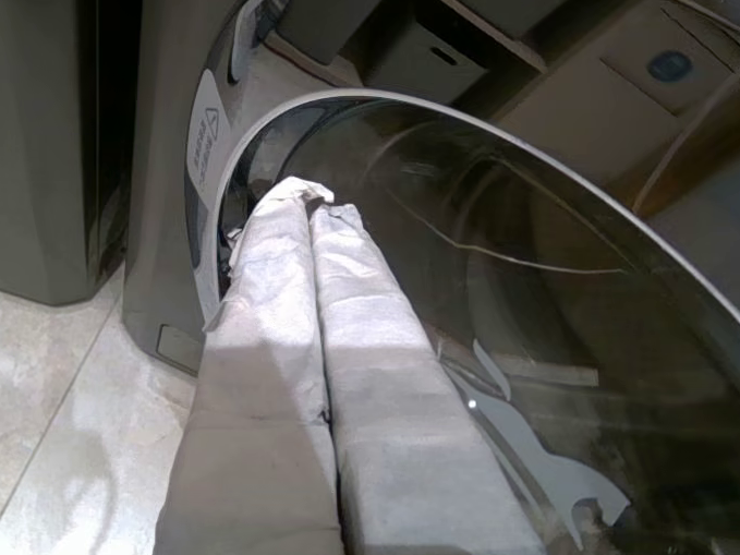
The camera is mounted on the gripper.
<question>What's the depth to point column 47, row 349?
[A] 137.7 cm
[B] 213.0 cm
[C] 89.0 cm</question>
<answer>C</answer>
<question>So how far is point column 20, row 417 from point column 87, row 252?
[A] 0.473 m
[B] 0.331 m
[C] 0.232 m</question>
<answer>C</answer>
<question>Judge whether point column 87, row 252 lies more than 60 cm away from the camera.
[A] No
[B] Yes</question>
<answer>B</answer>
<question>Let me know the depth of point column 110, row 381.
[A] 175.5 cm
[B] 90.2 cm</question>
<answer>B</answer>
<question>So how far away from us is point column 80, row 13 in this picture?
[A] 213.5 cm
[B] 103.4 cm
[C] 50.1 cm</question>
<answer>C</answer>
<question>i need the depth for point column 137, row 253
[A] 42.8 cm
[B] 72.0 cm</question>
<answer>B</answer>
